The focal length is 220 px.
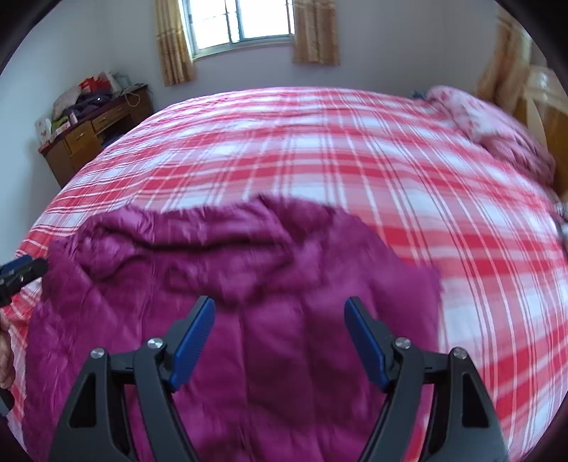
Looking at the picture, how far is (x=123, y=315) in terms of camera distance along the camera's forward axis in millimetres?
154

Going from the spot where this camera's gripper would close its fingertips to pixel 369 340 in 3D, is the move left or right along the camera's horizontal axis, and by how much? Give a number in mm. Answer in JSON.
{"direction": "right", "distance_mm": 36}

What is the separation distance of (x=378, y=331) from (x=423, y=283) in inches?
2.85

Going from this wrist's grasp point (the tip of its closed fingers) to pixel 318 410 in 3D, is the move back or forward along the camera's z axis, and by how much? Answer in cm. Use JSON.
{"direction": "back", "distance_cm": 3.0}

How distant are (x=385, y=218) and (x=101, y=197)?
519 millimetres

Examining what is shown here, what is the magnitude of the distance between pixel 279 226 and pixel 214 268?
6.8cm

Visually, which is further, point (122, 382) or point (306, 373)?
point (306, 373)

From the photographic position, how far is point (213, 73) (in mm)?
1454

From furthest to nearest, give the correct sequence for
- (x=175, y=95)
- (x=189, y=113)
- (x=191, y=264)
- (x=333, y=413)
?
(x=175, y=95)
(x=189, y=113)
(x=191, y=264)
(x=333, y=413)

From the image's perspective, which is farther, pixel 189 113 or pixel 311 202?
pixel 189 113

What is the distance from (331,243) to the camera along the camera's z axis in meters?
0.174

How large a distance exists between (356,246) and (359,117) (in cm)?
48.2

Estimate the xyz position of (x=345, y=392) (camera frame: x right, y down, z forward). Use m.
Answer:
(0.040, 0.088, 0.101)

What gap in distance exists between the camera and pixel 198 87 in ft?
5.139

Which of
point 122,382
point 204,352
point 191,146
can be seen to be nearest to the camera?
point 122,382

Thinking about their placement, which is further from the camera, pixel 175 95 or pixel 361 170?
pixel 175 95

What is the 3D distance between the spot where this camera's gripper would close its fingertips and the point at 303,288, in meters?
0.026

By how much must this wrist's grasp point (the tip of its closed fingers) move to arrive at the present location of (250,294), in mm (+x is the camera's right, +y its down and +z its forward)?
(-20, 1, 25)

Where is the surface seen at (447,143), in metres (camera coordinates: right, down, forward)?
(0.432, -0.251, 0.384)

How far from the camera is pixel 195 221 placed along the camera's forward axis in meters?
0.202

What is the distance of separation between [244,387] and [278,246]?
11.1 cm

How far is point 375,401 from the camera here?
3.67 inches

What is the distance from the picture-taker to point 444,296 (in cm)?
15.9

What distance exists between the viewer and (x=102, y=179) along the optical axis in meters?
0.410

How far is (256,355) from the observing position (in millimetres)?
124

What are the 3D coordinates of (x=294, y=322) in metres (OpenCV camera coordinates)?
(0.011, 0.051, 0.132)

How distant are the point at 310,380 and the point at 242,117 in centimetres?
62.2
